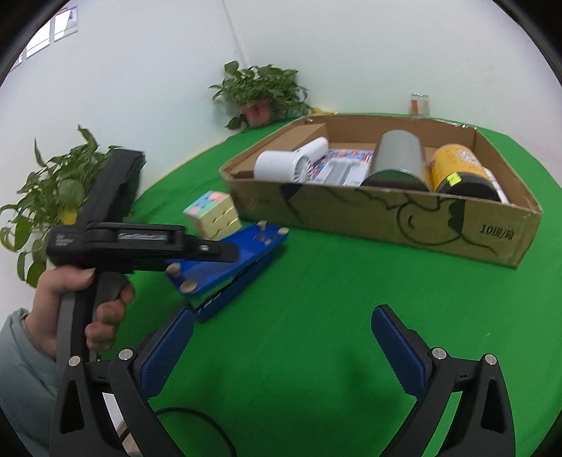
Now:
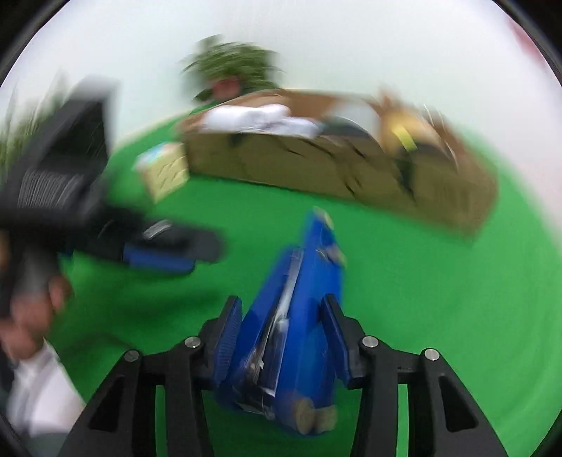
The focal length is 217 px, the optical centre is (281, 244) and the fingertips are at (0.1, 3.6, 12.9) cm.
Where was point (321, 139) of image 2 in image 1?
[375, 188]
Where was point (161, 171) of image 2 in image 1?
[213, 223]
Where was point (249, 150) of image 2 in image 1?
[302, 199]
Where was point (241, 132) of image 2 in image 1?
[294, 182]
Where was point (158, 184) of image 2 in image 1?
[212, 236]
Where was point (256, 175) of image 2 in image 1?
[310, 222]
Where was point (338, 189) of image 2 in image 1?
[389, 233]
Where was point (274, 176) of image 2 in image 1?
[327, 223]
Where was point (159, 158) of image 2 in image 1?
[210, 211]
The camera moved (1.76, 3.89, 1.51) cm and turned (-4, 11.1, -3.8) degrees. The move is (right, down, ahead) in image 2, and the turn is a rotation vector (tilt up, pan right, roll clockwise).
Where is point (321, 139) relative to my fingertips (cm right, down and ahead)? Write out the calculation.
In image 1: (375, 188)
Lens distortion: too large to triangulate
Depth ≈ 19.2 cm
Right of the camera ≈ 3.9 cm
Down from the camera ≈ -10.2 cm
From the fingertips = (right, down, depth) - fingertips = (3.9, -10.2, 19.2) - (0.1, 3.6, 12.9) = (3.8, -13.8, 6.3) cm
Between the fingers? no
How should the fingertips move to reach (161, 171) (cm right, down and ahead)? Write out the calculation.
In image 1: (213, 223)
Lens distortion: too large to triangulate
Depth ≈ 25.6 cm
Right of the camera ≈ -16.7 cm
Down from the camera ≈ -10.2 cm
From the fingertips = (right, down, depth) - fingertips = (-16.7, -10.2, 25.6) - (0.1, 3.6, 12.9) = (-16.8, -13.8, 12.7) cm
Between the fingers? no
